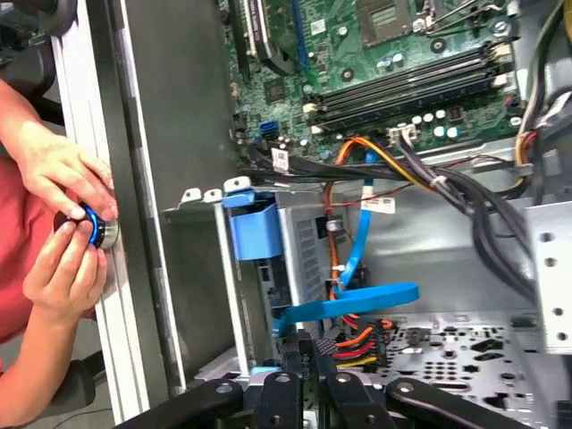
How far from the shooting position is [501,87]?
0.865ft

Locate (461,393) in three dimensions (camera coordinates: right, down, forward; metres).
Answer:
(0.100, 0.099, 0.198)

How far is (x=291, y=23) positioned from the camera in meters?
0.309

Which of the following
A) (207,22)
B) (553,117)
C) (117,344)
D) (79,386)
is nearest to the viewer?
(553,117)

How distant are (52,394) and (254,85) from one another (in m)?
0.603

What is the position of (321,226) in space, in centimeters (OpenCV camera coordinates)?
(2.8, 0.6, 26.2)

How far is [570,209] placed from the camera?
13.6 centimetres

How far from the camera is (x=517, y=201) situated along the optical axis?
0.218 meters

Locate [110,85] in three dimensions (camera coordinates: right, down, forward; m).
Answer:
(-0.109, -0.084, 0.221)

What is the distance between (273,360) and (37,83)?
66.3 cm

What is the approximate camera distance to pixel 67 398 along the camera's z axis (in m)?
0.614

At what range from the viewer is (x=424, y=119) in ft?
0.928

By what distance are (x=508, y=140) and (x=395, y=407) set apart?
249 millimetres

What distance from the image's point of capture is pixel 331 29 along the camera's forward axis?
0.319 metres

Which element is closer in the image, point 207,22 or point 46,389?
point 207,22

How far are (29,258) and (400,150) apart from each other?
2.182ft

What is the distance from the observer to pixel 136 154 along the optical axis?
22.2 cm

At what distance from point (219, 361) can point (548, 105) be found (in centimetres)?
30.4

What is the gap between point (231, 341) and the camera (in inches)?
11.81

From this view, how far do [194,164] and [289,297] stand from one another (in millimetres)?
136

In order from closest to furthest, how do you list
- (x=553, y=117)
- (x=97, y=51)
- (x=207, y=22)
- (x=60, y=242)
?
(x=553, y=117) → (x=97, y=51) → (x=207, y=22) → (x=60, y=242)

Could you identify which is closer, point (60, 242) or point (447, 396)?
point (447, 396)

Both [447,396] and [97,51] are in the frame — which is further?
[97,51]
